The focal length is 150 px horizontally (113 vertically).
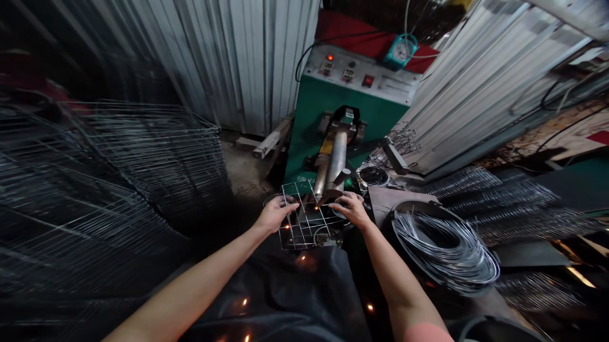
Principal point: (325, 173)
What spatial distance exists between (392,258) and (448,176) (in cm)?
146.1

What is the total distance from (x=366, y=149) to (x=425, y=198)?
56.6 cm

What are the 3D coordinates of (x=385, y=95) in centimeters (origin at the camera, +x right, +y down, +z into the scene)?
(18.3, -31.7, 46.1)

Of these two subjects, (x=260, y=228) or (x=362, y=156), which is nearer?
(x=260, y=228)

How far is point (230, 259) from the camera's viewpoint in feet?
0.88

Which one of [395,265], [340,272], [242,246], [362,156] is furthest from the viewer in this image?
[362,156]

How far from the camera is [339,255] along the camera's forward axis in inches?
18.65

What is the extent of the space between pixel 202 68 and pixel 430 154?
1974 mm

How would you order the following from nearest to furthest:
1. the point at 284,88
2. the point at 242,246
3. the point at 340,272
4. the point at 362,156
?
the point at 242,246
the point at 340,272
the point at 362,156
the point at 284,88

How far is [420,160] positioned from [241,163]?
5.961 feet

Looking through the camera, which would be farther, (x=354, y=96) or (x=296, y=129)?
(x=296, y=129)

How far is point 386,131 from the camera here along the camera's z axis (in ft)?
1.82

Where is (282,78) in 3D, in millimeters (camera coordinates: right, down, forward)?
(-267, -789, 935)

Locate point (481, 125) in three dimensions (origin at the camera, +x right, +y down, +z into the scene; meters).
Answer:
(1.221, -0.502, 1.179)

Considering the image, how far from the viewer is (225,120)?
1.24 m

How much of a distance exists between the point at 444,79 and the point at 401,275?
49.81 inches

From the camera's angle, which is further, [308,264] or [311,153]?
[311,153]

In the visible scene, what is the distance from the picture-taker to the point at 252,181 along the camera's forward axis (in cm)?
121.5

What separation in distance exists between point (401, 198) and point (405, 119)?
792 mm

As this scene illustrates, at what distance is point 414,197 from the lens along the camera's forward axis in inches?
33.98

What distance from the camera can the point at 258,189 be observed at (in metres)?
1.17

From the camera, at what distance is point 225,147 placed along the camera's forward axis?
140.2cm

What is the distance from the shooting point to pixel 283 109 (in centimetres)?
112.7
